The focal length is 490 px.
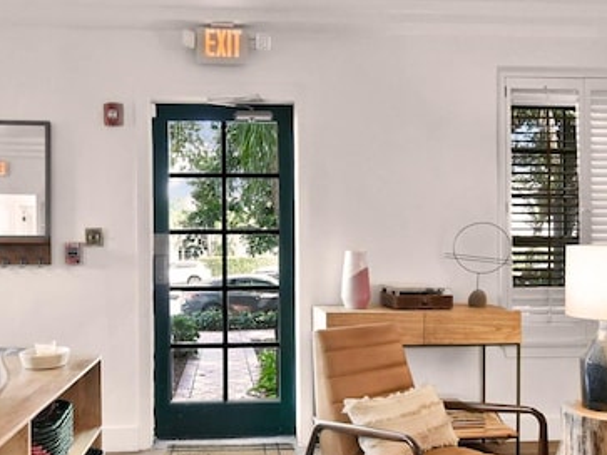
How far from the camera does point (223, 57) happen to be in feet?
10.4

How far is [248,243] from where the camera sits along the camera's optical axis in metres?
3.33

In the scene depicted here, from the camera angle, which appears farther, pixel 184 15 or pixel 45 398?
pixel 184 15

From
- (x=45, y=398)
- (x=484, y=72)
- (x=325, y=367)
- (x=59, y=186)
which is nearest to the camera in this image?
(x=45, y=398)

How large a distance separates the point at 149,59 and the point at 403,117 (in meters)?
1.73

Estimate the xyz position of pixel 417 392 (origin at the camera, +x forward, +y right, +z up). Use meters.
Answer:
(2.32, 0.50, -0.76)

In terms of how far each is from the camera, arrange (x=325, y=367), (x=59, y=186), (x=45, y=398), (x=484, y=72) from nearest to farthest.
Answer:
(x=45, y=398)
(x=325, y=367)
(x=59, y=186)
(x=484, y=72)

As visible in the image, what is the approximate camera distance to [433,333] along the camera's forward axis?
2994 millimetres

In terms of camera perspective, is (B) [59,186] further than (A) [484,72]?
No

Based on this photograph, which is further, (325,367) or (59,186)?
(59,186)

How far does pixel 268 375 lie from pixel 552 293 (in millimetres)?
2002

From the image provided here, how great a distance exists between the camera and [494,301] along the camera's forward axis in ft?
11.5

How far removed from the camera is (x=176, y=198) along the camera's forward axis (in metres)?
3.24

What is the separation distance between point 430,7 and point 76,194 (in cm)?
250

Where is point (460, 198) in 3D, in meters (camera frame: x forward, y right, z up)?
(3.52, 1.03, 0.19)

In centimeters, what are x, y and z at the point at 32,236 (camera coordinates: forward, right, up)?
(292, -171, -6)

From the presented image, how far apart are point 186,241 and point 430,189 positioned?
1.68 meters

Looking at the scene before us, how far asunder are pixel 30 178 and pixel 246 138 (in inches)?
56.1

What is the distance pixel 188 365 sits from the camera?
3.24 metres

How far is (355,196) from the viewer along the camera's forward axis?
339 centimetres

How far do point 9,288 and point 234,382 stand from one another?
1.60m

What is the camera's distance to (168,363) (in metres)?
3.21

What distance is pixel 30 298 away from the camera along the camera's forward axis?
2.97 m
